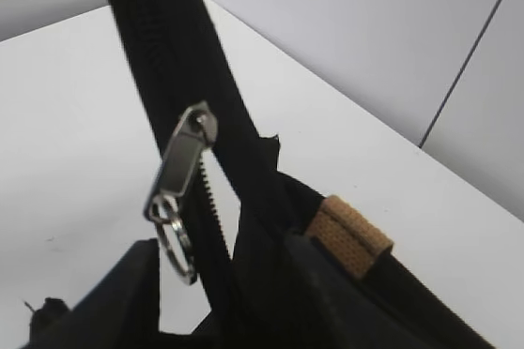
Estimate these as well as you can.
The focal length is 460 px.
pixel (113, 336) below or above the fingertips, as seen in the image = below
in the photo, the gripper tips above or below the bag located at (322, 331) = above
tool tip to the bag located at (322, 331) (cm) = 4.2
